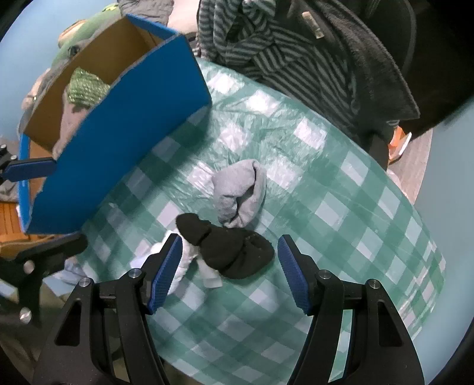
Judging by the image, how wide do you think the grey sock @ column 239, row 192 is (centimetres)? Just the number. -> 4.7
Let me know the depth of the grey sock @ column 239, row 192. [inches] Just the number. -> 5.9
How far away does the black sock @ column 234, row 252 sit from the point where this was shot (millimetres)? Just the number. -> 151
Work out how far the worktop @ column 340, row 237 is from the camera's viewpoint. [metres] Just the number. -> 0.175
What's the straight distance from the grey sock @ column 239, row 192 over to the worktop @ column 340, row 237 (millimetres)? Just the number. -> 131
